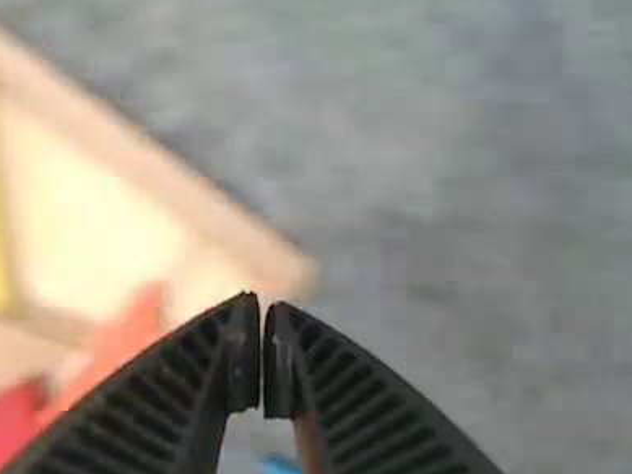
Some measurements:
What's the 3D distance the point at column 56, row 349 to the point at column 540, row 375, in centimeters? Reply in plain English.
The distance of the point at column 56, row 349 from the point at column 540, row 375 is about 15.9 cm.

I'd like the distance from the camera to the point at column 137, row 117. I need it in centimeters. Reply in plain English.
Along the camera's viewing axis, the point at column 137, row 117 is 22.1 cm out.

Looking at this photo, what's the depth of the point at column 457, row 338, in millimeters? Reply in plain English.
In camera coordinates, the point at column 457, row 338 has a depth of 251 mm.

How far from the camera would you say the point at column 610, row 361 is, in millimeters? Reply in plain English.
The range from the camera to the point at column 610, row 361 is 265 mm.

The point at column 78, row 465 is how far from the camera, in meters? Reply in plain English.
The point at column 78, row 465 sits 0.090 m from the camera.

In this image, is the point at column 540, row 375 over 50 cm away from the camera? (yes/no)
no

